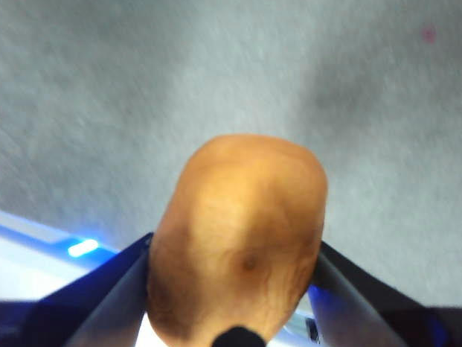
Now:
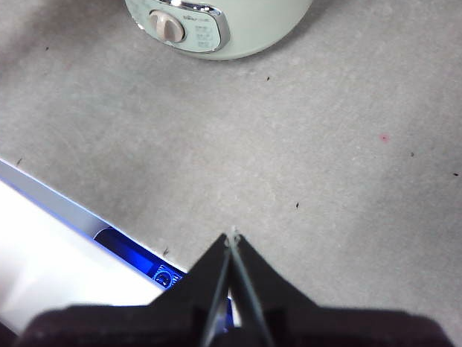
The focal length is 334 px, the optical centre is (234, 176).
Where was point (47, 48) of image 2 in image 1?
out of view
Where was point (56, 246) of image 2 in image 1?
[31, 277]
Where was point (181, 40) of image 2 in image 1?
out of view
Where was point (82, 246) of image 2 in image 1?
[62, 271]
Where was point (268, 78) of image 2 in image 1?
out of view
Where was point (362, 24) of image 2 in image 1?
out of view
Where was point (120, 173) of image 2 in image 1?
[74, 174]
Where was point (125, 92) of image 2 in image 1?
[39, 57]
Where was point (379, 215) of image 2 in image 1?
[431, 155]
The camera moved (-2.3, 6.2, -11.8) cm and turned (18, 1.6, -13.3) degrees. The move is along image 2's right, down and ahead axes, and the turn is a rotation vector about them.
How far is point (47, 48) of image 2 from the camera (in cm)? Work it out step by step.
In image 1: out of view, so can't triangulate
Estimated depth: about 46.2 cm
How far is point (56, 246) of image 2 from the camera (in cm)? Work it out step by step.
In image 1: (31, 277)
Lens distortion: small
Without the rotation = (31, 277) rotated by (-18, -1.6, 13.3) degrees = (-45, 347)
Parallax in x = -45 - 56 = -101 px
Pixels from centre = -45 - 234 = -279 px
Depth = (focal length * move right - pixels from centre * move ahead) / parallax = (334 * (-2.3) - (-279) * (-11.8)) / (-101) = (-768.2 - 3292.2) / (-101) = -4060.4 / (-101) = 40.2 cm
